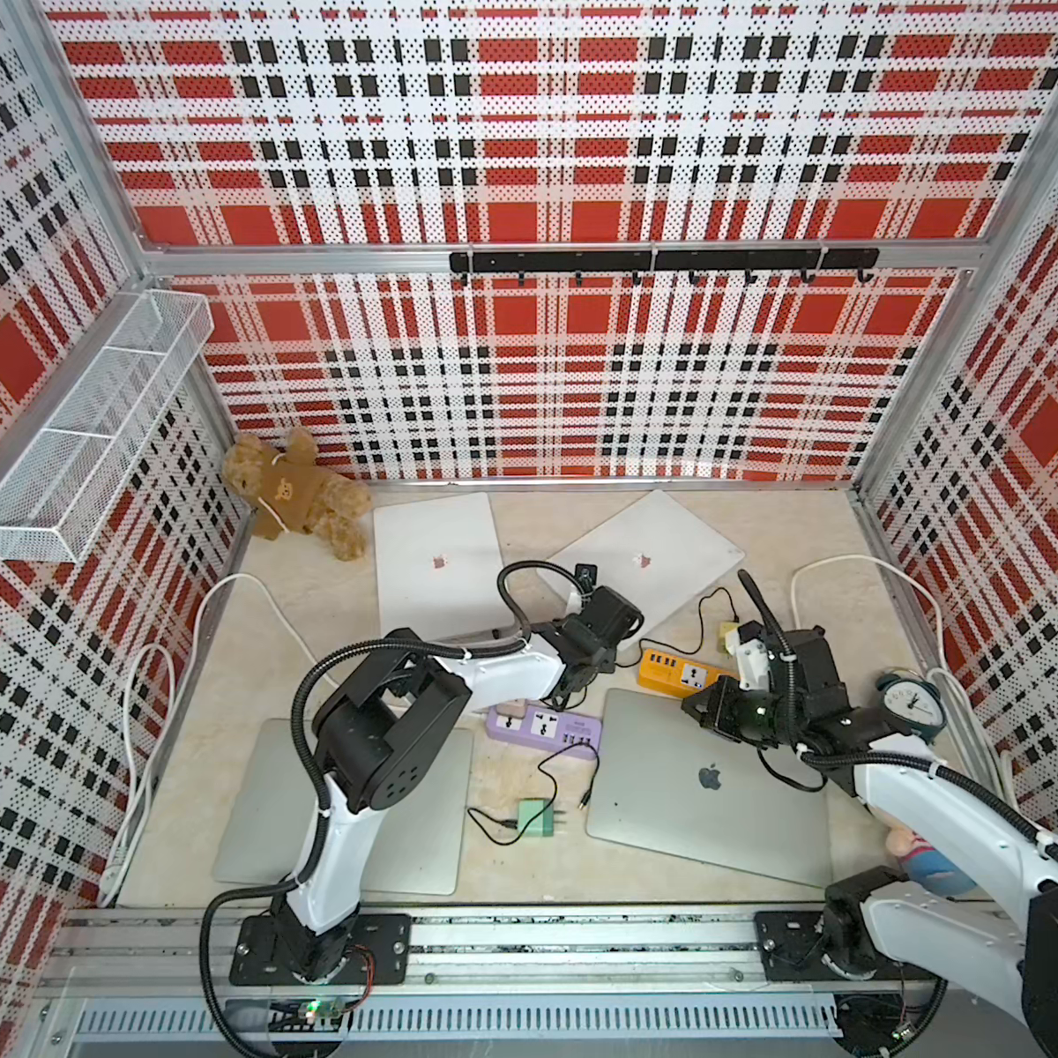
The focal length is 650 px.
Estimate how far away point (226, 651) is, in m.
1.012
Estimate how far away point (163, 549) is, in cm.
99.4
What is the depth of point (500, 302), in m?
0.988
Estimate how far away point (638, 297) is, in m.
0.989
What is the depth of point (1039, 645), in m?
0.858
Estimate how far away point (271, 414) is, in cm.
115.0
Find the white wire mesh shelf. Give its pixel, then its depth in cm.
(68, 476), 72.2 cm
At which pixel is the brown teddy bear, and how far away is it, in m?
(287, 488), 1.117 m
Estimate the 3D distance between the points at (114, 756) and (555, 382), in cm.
86.6
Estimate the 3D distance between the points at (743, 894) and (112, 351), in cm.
103.5
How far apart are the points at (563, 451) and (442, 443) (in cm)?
23.6
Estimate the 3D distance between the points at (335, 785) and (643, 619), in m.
0.409
